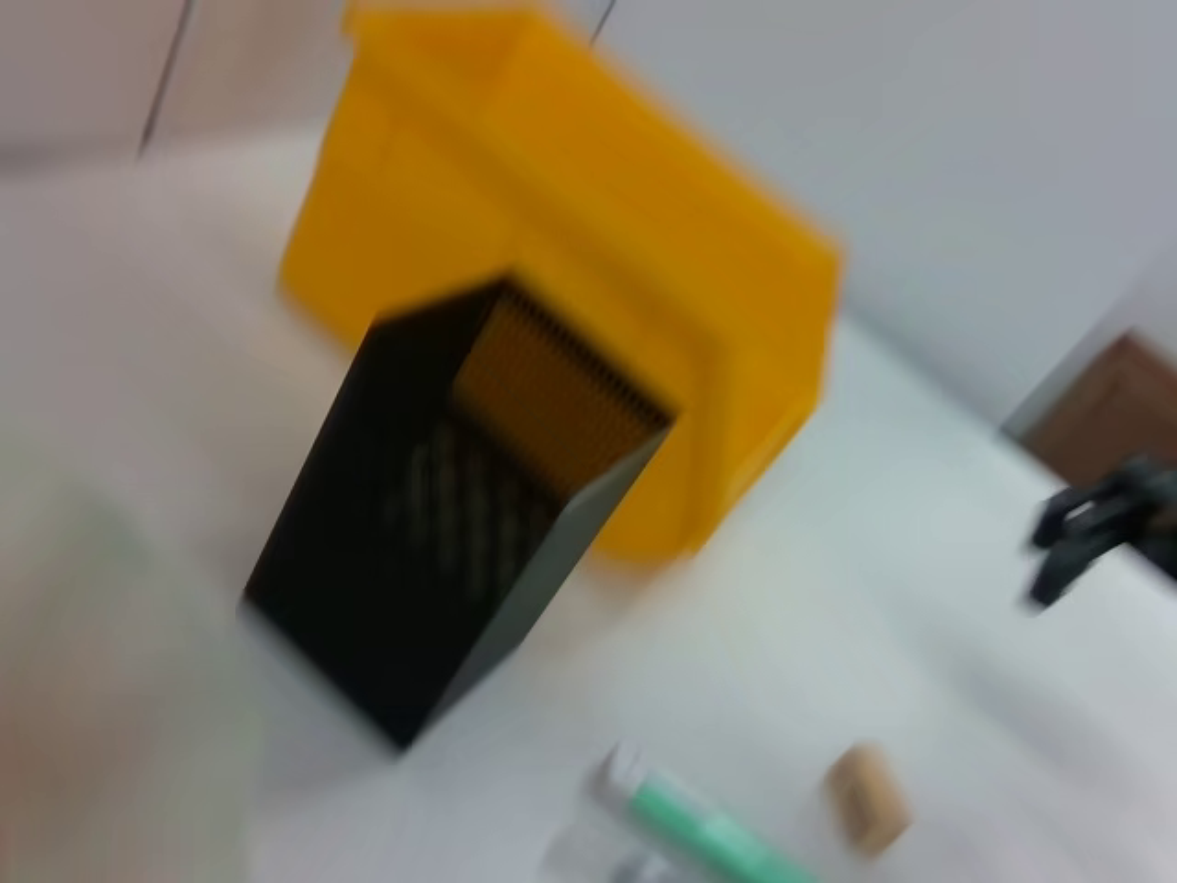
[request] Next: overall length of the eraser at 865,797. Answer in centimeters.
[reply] 4.0 cm
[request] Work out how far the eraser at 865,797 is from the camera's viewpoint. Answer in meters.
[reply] 0.432 m
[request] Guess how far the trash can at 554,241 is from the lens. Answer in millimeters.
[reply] 422 mm
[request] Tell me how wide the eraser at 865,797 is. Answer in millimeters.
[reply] 27 mm
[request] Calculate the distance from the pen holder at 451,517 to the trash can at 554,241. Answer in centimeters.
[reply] 14.8 cm
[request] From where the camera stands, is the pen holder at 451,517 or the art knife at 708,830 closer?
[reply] the pen holder
